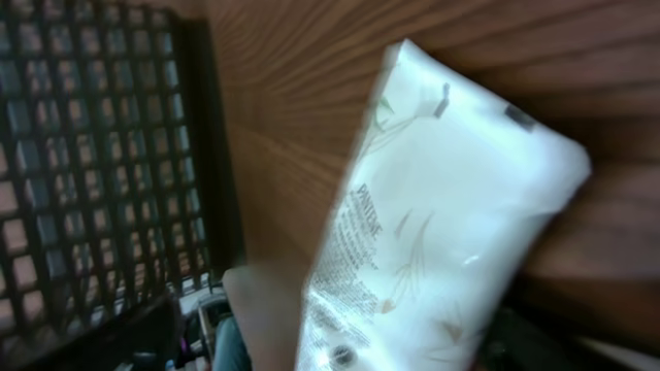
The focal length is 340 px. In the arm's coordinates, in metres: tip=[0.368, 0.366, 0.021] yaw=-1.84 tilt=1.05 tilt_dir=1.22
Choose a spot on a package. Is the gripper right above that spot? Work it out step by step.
Package: at (464, 175)
Spot straight below the gripper: (365, 291)
Gap right in the picture ≈ 0.021 m
Gap up in the picture ≈ 0.042 m
Picture right, in the arm's axes = (cos(yaw), sin(yaw)) = (cos(-1.84), sin(-1.84)) = (-0.266, -0.964)
Picture up, in the arm's axes = (-sin(yaw), cos(yaw)) = (0.964, -0.266)
Move = gap right × picture right + gap up × picture up = 0.021 × (-0.266, -0.964) + 0.042 × (0.964, -0.266) = (0.035, -0.031) m
Target = tip + move = (0.368, 0.366) + (0.035, -0.031) = (0.403, 0.335) m
Distance to move = √(0.035² + (-0.031)²) = 0.047 m
Lined up (within 0.02 m)? 0.047 ≥ 0.02, so no
